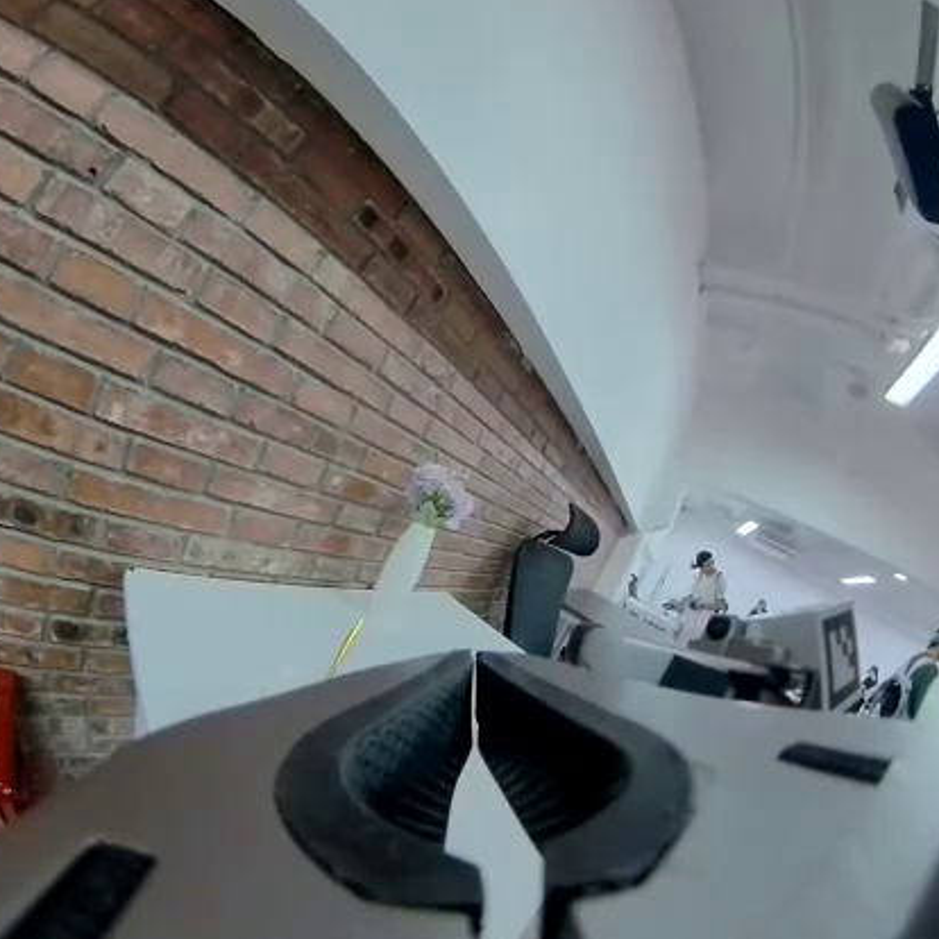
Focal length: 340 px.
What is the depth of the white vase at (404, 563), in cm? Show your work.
True size ≈ 16.2 cm
Opposite edges: (389, 596), (423, 527)
Apparent size = √((423 - 389)² + (596 - 527)²) = 77 px
Depth = focal length · true size / apparent size = 340 · 16.2 / 77 = 71.5 cm
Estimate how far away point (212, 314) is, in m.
0.363
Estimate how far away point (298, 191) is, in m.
0.368
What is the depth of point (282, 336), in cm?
44.8
